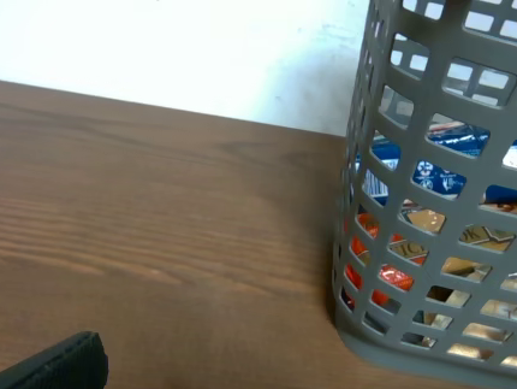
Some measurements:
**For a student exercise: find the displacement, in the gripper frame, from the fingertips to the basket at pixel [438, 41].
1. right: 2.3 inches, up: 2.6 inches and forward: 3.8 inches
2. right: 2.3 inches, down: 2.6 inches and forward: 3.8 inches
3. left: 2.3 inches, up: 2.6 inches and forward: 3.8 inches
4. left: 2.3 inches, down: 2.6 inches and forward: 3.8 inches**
1.

